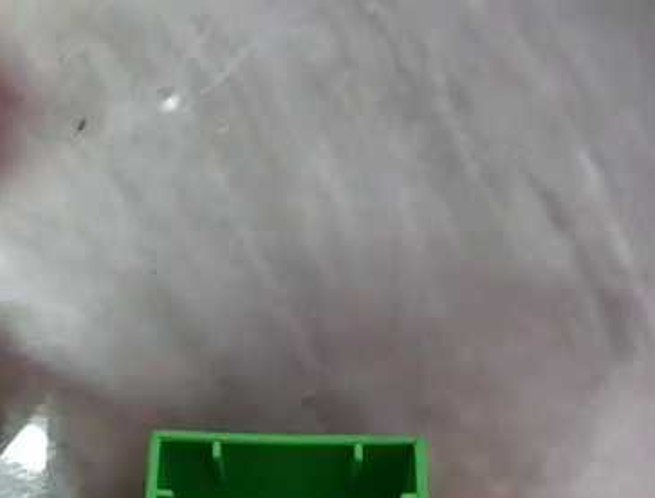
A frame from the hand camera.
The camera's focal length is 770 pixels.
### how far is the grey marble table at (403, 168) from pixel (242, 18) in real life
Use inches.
around 1.0 in

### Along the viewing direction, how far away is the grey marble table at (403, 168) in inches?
around 3.6 in

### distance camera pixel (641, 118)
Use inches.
around 3.6 in

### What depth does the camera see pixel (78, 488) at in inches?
around 3.7 in

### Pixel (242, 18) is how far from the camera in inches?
around 3.4 in

